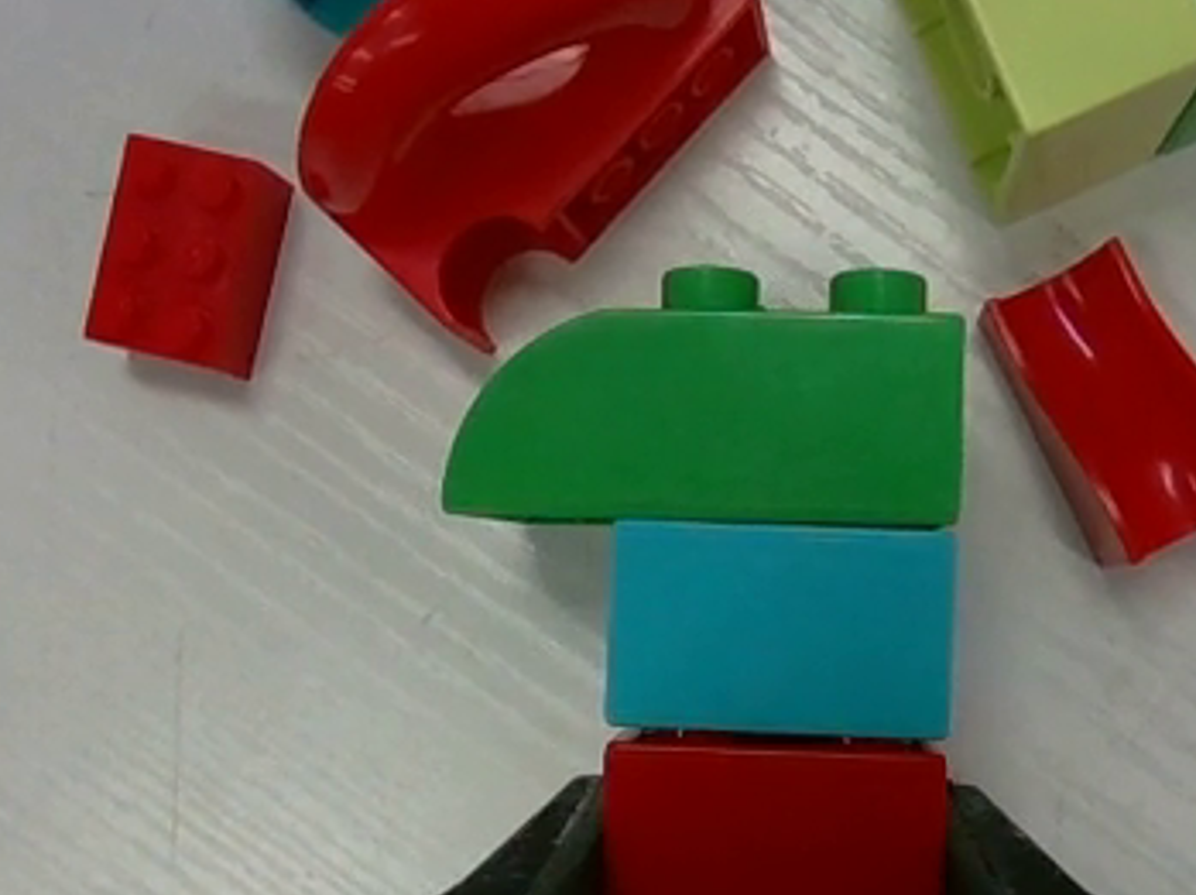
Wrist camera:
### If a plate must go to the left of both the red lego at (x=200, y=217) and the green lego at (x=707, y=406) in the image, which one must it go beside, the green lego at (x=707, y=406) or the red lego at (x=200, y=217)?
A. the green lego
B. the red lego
B

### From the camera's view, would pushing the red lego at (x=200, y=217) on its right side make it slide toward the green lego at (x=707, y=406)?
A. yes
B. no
B

